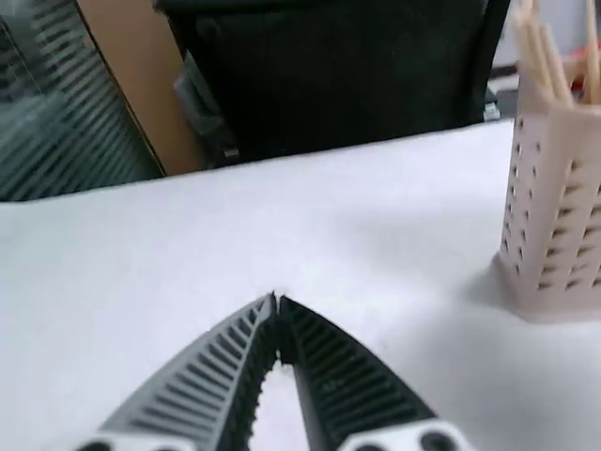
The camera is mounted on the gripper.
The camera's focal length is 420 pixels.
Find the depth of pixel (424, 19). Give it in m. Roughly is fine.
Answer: Approx. 0.56 m
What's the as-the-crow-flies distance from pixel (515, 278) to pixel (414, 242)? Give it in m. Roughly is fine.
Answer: Approx. 0.09 m
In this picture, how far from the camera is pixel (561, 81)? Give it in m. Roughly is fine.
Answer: Approx. 0.21 m
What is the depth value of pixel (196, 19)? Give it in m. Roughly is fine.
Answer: Approx. 0.60 m
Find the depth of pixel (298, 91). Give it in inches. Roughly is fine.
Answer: Approx. 25 in
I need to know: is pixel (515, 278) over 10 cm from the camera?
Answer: Yes
